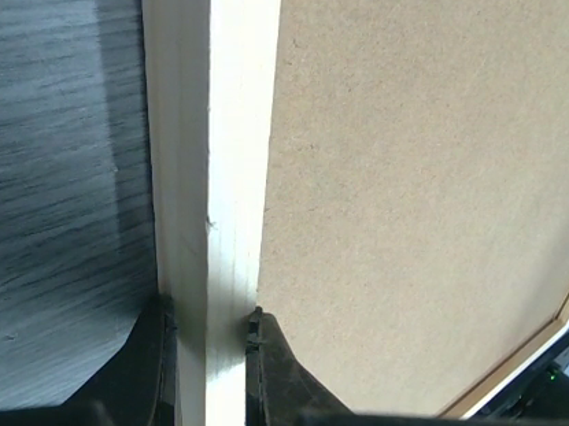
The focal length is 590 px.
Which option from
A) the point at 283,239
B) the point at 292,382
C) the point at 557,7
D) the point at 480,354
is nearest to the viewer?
the point at 292,382

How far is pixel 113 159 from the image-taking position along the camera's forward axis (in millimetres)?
117

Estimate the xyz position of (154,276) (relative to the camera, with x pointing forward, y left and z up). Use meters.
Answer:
(0.142, 0.032, -0.015)

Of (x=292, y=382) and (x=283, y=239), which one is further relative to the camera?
(x=283, y=239)

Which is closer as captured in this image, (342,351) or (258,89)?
(258,89)

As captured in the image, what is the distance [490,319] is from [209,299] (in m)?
0.271

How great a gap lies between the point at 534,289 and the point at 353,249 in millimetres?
247

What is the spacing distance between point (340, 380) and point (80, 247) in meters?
0.148

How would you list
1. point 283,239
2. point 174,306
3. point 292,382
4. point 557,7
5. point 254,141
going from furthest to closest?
point 557,7 > point 283,239 > point 174,306 > point 254,141 > point 292,382

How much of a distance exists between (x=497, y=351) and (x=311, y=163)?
31.8cm

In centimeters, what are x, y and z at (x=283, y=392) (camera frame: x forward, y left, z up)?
(8.8, 0.0, -2.7)

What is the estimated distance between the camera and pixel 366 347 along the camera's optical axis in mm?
242

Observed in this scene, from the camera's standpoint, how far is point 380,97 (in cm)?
16.1

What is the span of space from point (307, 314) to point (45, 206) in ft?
0.339

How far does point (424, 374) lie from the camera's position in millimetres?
322

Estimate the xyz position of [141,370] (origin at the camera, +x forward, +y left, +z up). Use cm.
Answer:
(9.5, 2.4, -2.6)

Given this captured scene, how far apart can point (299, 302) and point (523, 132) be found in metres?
0.124

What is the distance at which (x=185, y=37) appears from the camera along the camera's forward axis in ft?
0.339

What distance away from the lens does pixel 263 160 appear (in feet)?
0.400

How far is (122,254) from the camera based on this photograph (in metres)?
0.131

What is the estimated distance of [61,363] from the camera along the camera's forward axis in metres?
0.134

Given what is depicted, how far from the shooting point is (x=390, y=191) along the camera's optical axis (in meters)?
0.191

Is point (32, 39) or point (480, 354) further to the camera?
point (480, 354)
